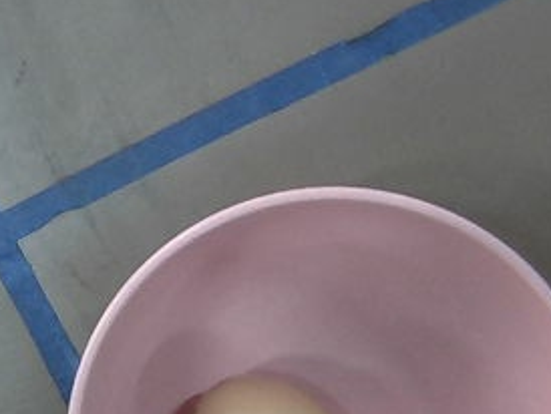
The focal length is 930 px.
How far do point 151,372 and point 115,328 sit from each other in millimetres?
32

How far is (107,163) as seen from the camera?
10.67 inches

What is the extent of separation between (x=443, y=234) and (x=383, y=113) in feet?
0.188

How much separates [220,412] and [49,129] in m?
0.096

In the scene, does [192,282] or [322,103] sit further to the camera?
[322,103]

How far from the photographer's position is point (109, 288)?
0.273 meters

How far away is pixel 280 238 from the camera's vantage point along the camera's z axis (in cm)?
23.9

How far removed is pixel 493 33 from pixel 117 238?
0.396 feet

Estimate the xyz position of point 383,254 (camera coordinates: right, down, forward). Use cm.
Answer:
(2.8, 1.2, 24.5)

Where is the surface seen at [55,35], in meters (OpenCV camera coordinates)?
(-0.063, -0.049, 0.270)

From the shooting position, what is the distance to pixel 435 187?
0.269 metres

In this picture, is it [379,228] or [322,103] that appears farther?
[322,103]

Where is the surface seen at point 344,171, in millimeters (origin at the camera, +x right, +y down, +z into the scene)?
(20, -10, 269)

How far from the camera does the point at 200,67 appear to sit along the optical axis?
269 millimetres

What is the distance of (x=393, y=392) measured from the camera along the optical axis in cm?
26.8

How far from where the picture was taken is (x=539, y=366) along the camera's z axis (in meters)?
0.239

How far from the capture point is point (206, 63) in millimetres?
269

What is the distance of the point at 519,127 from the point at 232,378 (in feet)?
0.351

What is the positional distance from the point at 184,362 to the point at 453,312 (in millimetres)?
76

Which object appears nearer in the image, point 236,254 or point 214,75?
point 236,254

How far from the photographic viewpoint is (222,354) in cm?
26.5
